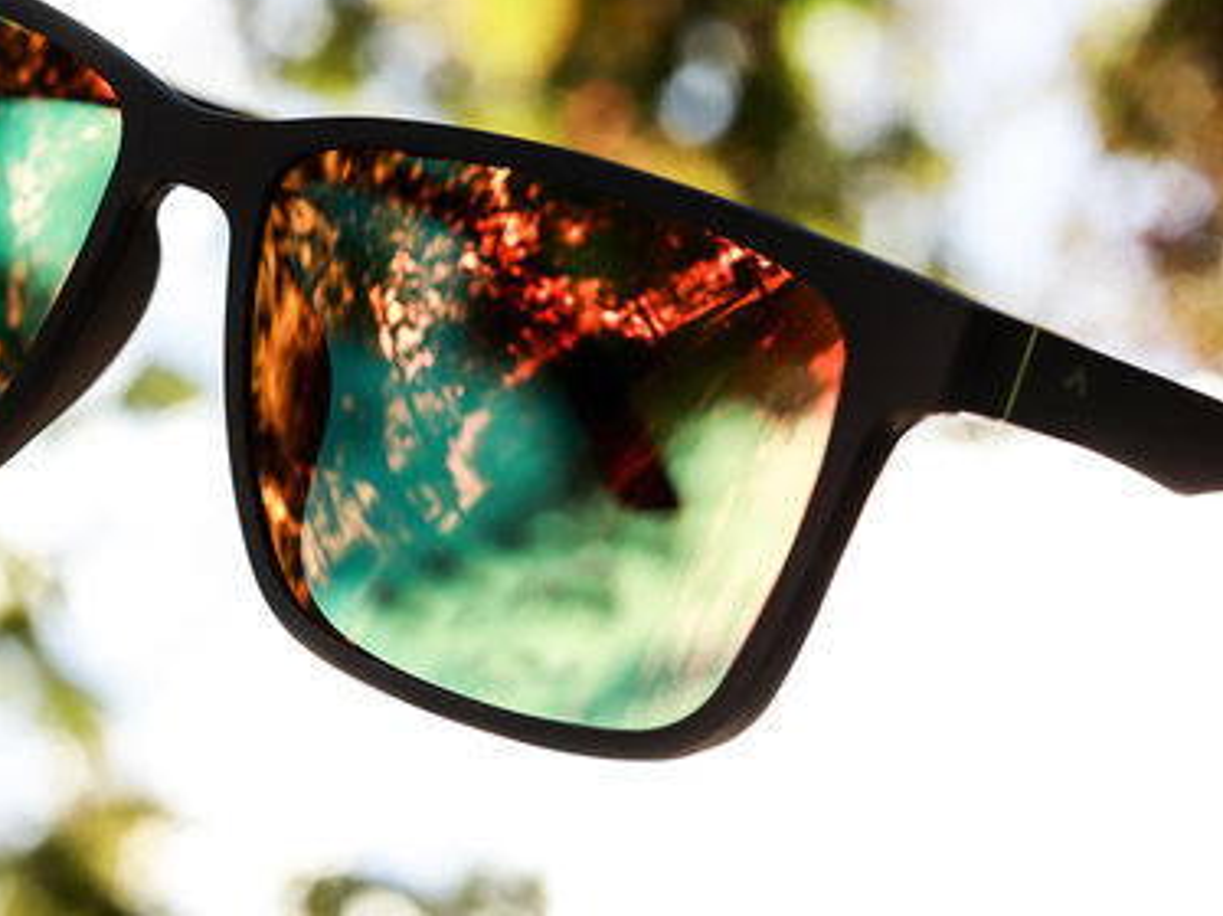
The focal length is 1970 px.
Let me know the depth of the mirrored lens seen at <528, 433>. Tell me briefly.
=> Depth: 17.5 cm.
How far does the camera sit from point <603, 289>? Tell me briefly.
=> About 17.0 cm.
Point <688, 211>: less than 20 cm from camera?
=> yep
